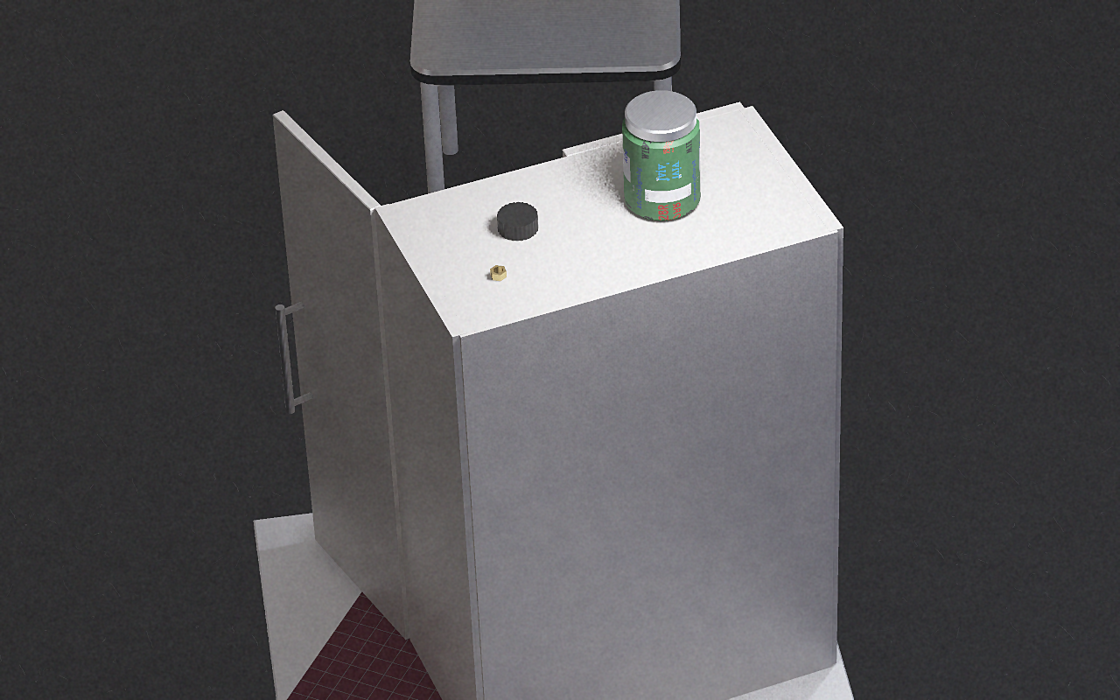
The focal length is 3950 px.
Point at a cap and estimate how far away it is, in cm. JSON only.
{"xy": [517, 221], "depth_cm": 428.4}
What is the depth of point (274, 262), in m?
6.760
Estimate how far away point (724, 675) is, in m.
4.646
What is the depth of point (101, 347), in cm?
660.1
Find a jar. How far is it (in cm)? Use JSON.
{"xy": [661, 156], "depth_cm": 424.4}
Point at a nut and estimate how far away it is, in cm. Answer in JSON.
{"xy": [498, 273], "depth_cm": 423.4}
